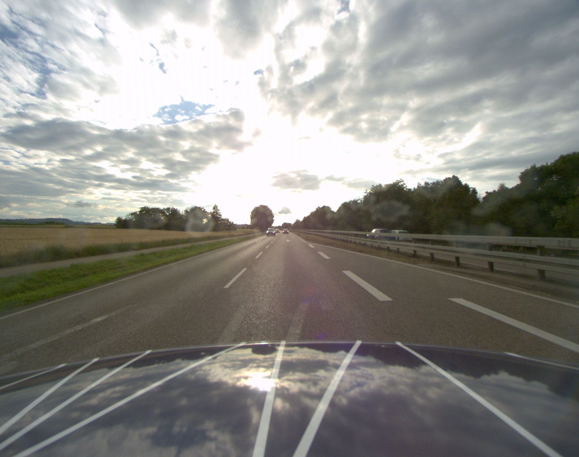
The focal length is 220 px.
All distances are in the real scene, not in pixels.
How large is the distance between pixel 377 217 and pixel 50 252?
40.0 m

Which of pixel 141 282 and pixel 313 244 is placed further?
pixel 313 244

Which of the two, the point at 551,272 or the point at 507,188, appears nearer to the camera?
the point at 551,272

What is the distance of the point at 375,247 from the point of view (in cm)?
1719

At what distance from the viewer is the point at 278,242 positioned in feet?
82.0

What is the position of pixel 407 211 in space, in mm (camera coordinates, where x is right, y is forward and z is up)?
(21961, 42329, 3246)

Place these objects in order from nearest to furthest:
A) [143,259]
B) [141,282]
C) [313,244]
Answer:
[141,282] → [143,259] → [313,244]

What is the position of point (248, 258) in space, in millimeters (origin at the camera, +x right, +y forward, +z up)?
(-2322, 12517, -1677)

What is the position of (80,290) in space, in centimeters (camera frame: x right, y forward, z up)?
(-609, 636, -181)

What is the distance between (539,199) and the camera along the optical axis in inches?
1182

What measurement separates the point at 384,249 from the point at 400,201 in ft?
83.8

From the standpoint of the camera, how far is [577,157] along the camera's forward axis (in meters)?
27.8

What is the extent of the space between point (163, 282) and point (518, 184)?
45.8 m

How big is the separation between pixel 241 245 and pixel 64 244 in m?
13.8

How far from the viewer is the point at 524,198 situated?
3152cm

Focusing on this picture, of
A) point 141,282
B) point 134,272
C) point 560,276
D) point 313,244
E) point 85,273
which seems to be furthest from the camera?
point 313,244

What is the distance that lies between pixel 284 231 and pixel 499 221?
45462 millimetres

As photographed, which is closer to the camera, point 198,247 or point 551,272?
point 551,272

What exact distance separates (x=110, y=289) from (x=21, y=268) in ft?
34.3

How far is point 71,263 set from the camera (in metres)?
13.5

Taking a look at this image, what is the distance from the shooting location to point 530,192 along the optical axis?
30966mm

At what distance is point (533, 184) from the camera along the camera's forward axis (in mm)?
30489

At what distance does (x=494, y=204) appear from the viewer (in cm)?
3147
